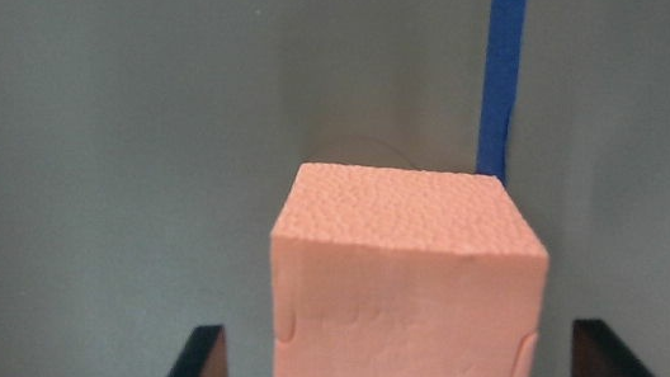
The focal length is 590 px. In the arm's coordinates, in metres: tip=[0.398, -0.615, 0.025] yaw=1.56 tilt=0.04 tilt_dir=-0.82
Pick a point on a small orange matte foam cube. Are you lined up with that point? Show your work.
Small orange matte foam cube: pixel (409, 273)
Spot straight below the gripper: (395, 338)
Gap right in the image ≈ 0.002 m
Gap up in the image ≈ 0.031 m
Image right, in the arm's axes = (cos(yaw), sin(yaw)) = (cos(1.56), sin(1.56)) = (0.011, 1.000)
Image up, in the arm's axes = (-sin(yaw), cos(yaw)) = (-1.000, 0.011)
Move = gap right · image right + gap up · image up = 0.002 · (0.011, 1.000) + 0.031 · (-1.000, 0.011) = (-0.031, 0.002) m
Goal = tip + move = (0.398, -0.615) + (-0.031, 0.002) = (0.367, -0.613) m
Distance to move = √((-0.031)² + 0.002²) = 0.031 m
Lined up (within 0.02 m)? 0.031 ≥ 0.02, so no
